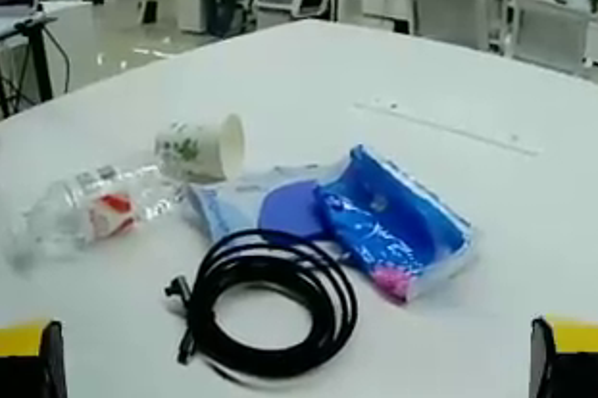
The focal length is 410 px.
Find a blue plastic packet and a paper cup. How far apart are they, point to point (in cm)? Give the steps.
Blue plastic packet: at (393, 225), depth ≈ 33.1 cm
Paper cup: at (197, 150), depth ≈ 40.4 cm
Difference in the image plane ≈ 19.1 cm
Depth difference = 40.4 - 33.1 = 7.3 cm
Total distance = √(difference in the image plane² + depth difference²) = √(19.1² + 7.3²) = 20.4 cm
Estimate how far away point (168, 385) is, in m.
0.219
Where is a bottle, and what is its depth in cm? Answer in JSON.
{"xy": [95, 206], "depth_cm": 32.4}
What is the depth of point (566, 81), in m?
0.881
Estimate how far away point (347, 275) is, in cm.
31.7
